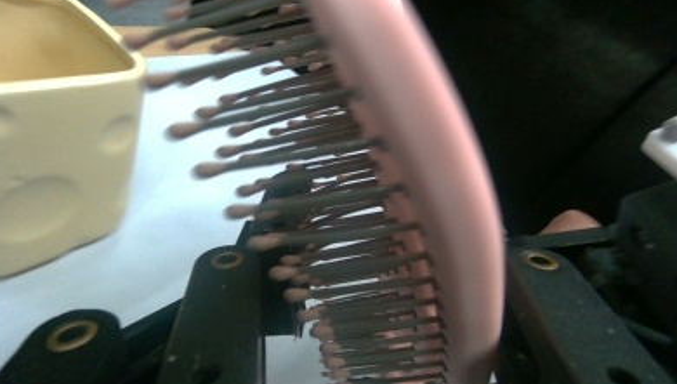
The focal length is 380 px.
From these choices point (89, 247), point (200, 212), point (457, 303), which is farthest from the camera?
point (200, 212)

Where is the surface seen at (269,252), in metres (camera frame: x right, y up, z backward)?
(-0.015, -0.013, -0.080)

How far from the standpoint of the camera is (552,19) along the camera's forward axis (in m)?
0.918

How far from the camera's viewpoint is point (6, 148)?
132mm

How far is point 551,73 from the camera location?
964 millimetres

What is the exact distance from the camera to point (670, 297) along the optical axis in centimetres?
12.4

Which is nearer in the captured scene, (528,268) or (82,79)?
(528,268)

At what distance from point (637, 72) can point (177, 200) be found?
104.9 centimetres

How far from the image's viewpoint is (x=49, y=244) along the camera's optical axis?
0.594ft

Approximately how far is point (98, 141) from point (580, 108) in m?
1.093

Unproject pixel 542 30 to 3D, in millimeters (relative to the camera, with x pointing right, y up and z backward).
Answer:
(503, 399, -937)

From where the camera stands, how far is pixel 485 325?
0.068m

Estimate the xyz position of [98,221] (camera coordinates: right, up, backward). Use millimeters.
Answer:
(-130, -16, -199)

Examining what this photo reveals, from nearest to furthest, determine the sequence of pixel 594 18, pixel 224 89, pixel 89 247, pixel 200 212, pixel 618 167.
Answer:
pixel 89 247 < pixel 200 212 < pixel 224 89 < pixel 594 18 < pixel 618 167

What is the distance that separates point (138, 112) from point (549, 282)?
0.178 meters

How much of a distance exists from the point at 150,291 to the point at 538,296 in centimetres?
20.6

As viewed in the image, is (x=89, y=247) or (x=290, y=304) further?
(x=89, y=247)

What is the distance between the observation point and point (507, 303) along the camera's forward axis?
0.071m

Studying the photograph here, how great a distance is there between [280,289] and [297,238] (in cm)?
1.3

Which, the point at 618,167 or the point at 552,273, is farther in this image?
the point at 618,167

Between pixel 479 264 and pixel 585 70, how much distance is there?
108.3 cm

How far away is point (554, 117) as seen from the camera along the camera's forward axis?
3.279ft

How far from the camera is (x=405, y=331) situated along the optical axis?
7.6 centimetres
